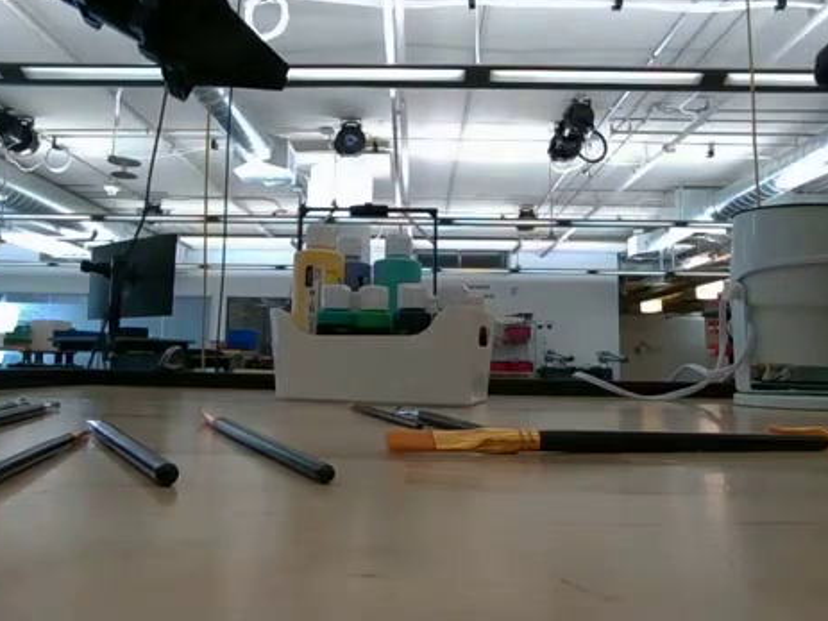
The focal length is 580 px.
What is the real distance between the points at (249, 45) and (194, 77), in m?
0.062
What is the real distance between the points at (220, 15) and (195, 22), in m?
0.021
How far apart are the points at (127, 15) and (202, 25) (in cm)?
5.1
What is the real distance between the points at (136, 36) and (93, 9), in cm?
3.1
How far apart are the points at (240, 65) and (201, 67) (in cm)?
4.5
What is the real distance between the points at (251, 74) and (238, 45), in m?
0.038
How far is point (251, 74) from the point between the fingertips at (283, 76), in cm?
2.7
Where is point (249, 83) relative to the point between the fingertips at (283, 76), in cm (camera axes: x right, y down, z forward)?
-2.7, 0.4, 0.5
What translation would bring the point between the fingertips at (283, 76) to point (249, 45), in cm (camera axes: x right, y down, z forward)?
-1.9, -1.1, -2.8
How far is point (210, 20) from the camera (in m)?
0.411
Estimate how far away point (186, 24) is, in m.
0.385
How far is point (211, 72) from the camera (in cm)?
44.8
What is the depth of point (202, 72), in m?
0.447
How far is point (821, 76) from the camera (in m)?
0.346
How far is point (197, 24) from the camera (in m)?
0.405
